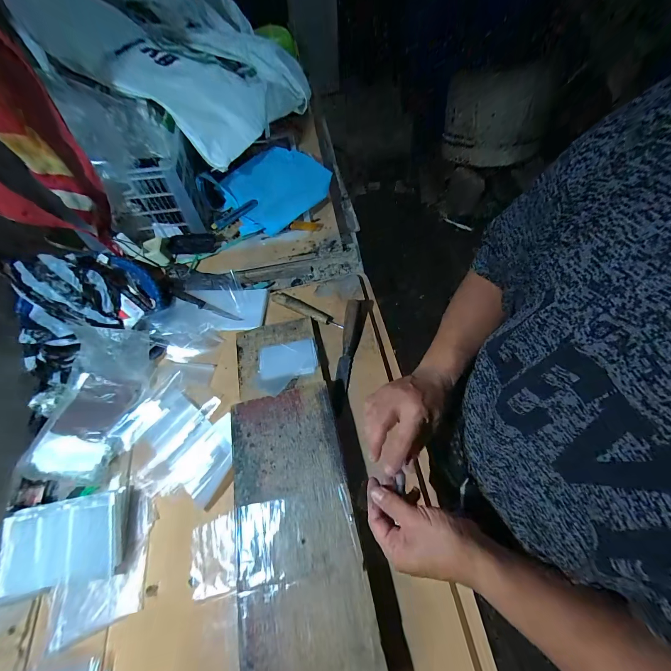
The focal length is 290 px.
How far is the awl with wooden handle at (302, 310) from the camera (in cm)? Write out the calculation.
Edge pixels: (270, 293), (343, 326)
Actual size ≈ 17.4 cm
Apparent size = √((343 − 270)² + (326 − 293)²) = 80 px
Distance from the camera = focal length × actual size ÷ apparent size = 290 × 17.4 ÷ 80 = 63.1 cm
